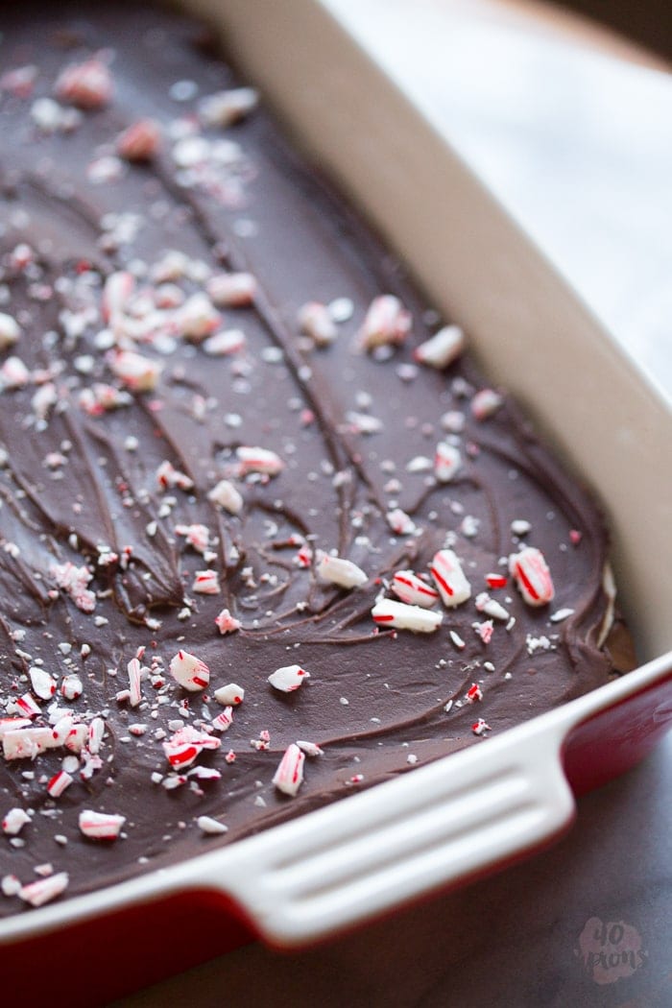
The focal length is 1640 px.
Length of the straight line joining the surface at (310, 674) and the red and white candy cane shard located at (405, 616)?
0.022 metres.
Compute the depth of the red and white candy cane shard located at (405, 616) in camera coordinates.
0.323 metres.
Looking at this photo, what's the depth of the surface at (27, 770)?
0.306 metres.
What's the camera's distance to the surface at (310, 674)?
0.319 metres.
